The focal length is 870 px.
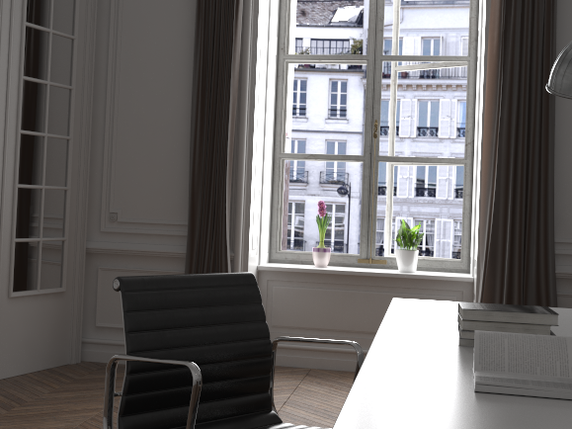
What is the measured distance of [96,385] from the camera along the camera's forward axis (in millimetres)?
5248

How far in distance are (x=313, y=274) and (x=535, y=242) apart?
1.53 meters

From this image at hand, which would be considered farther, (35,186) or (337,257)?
(337,257)

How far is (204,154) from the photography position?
577 cm

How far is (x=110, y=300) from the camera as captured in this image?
5.97 m

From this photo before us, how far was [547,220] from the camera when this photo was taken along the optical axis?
537 centimetres

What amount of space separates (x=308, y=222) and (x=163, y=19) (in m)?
3.81

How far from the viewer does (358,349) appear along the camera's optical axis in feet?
7.60

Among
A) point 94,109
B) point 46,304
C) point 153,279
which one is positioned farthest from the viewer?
point 94,109

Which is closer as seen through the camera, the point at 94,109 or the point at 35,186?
the point at 35,186

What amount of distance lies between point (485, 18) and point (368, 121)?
46.4 inches

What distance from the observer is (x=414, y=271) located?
19.9 ft

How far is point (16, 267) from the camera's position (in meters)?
5.35

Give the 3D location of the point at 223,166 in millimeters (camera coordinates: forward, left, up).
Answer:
(5735, 410, 316)

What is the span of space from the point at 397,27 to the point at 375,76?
68 cm

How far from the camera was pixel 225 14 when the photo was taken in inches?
226

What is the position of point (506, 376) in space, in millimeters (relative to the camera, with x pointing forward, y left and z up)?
(1850, -460, -337)

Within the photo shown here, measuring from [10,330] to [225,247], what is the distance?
1441mm

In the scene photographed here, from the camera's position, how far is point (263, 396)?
2501mm

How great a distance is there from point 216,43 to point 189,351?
378 centimetres

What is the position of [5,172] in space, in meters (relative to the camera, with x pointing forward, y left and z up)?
(5.20, 1.68, 0.25)

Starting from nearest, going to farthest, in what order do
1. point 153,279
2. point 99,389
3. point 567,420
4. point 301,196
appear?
point 567,420, point 153,279, point 99,389, point 301,196

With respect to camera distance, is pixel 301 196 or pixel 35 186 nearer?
pixel 35 186
